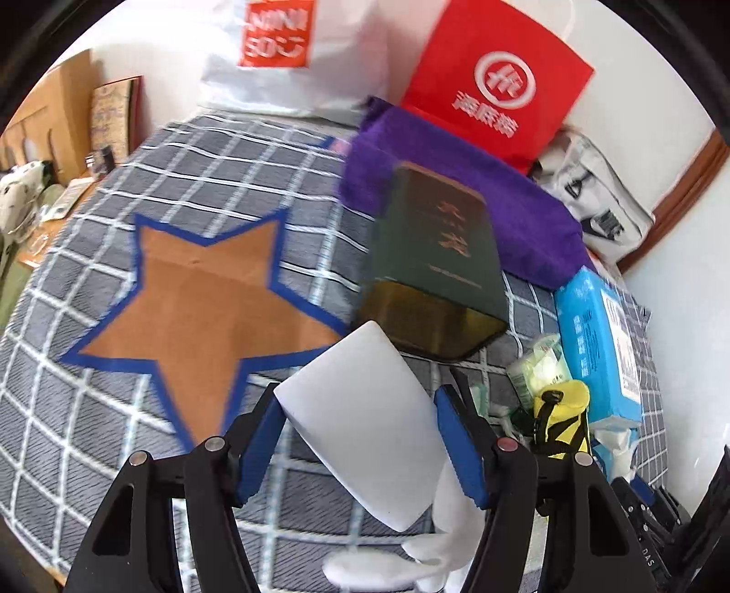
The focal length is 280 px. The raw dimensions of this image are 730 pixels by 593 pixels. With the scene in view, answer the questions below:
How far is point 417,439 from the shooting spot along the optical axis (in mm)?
103

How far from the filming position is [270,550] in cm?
9.9

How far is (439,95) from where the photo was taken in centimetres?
28.1

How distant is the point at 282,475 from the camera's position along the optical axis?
0.120 m

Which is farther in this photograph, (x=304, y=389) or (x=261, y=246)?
(x=261, y=246)

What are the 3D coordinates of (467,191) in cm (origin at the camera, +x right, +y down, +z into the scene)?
(8.1, -9.5, 18.7)

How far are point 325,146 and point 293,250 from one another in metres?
0.163

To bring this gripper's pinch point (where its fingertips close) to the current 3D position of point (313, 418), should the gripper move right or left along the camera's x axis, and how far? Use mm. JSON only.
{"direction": "left", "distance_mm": 18}

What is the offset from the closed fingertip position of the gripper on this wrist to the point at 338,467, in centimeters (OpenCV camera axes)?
(-0.8, 2.4, -3.2)

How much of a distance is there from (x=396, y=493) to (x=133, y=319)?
0.171 m

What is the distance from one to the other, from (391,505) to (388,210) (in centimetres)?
15.1

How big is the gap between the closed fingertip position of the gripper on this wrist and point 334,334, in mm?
47

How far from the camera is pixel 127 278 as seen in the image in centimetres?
13.7

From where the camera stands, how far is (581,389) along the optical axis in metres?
0.152

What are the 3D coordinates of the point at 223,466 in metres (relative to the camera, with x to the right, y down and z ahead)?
(-0.039, 0.042, 0.064)

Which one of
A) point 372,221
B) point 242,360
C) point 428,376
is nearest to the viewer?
point 242,360

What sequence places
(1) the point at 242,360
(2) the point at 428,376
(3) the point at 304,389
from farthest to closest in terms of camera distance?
(2) the point at 428,376
(1) the point at 242,360
(3) the point at 304,389

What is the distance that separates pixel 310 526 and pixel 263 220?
202mm

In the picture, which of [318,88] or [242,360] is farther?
[318,88]

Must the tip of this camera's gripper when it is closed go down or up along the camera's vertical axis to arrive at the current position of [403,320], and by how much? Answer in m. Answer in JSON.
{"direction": "up", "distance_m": 0.033}

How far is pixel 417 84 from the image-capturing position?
0.275 meters

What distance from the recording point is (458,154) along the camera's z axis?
0.327 metres

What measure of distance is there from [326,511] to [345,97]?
1.274 feet

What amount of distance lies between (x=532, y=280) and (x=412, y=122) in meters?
0.254

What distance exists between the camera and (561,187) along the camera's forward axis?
1.135 feet

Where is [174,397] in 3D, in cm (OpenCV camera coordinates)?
(-9.8, 4.2, 12.1)

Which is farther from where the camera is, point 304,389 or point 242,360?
point 242,360
